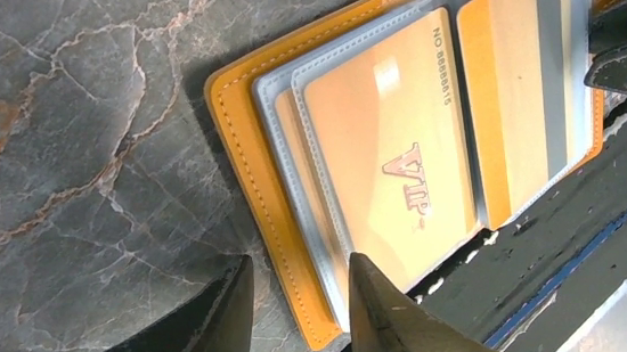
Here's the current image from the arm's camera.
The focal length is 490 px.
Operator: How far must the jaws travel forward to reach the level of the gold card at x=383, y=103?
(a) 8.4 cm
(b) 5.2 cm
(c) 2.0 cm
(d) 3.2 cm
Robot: d
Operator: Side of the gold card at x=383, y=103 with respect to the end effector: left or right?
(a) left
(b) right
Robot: b
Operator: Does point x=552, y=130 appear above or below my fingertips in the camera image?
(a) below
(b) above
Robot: b
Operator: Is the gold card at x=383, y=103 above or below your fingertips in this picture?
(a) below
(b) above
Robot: b
